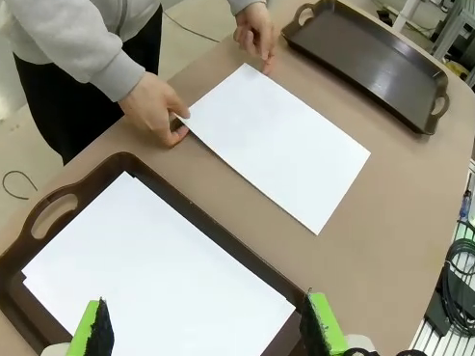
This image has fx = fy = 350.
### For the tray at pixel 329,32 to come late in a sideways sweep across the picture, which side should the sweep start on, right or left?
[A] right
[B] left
B

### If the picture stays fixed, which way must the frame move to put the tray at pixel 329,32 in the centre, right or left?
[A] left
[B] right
B

